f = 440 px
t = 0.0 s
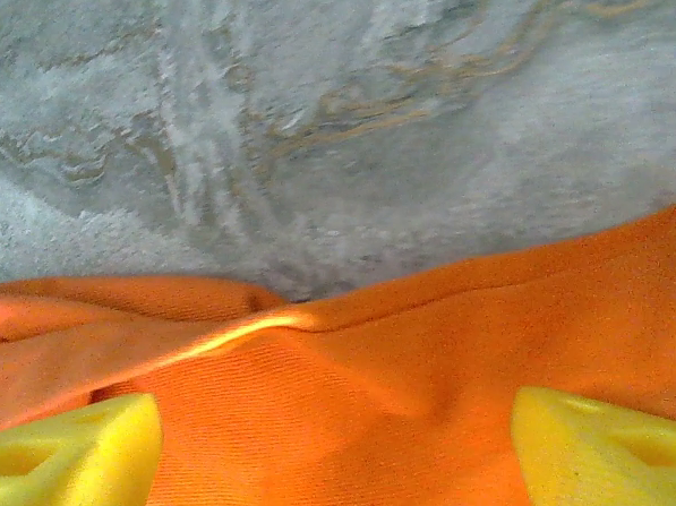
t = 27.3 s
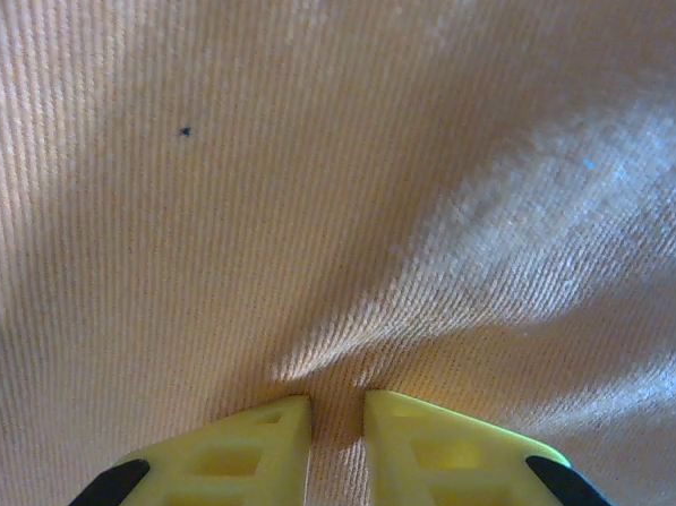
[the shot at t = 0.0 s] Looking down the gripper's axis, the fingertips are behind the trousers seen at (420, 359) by 2.9 cm.
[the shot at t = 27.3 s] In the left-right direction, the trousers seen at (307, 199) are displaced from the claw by 0.5 cm left.
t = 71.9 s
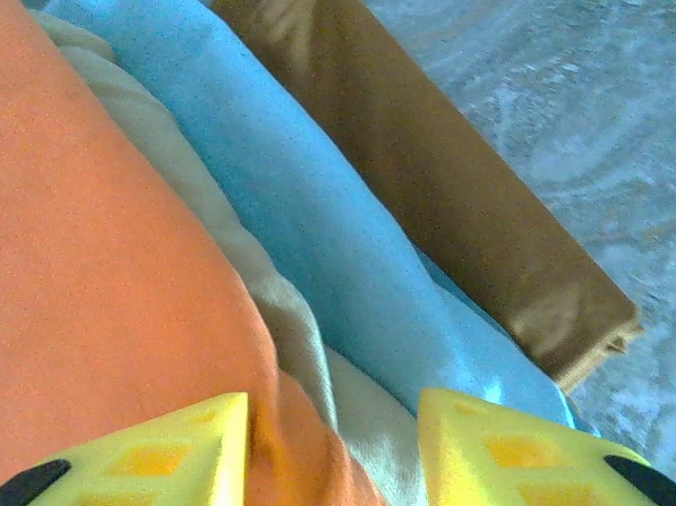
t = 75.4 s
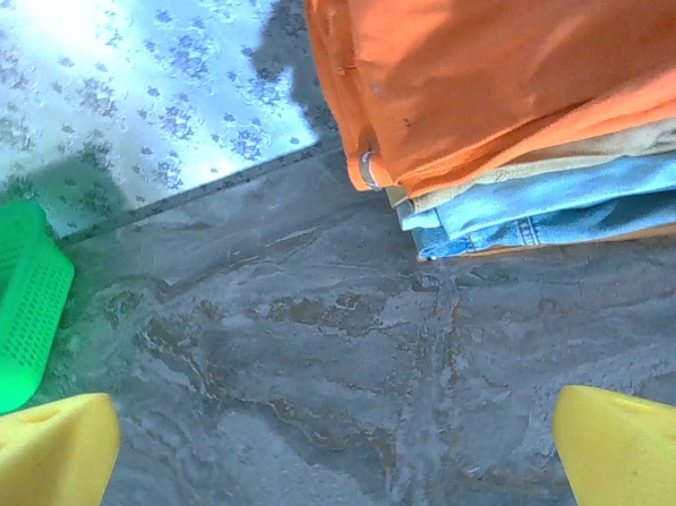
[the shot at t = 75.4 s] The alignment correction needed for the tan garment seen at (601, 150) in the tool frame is 18.4 cm right and 0.3 cm up.
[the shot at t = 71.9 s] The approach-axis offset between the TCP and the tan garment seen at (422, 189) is 12.3 cm.
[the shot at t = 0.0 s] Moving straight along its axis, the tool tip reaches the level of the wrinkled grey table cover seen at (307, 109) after 8.7 cm.
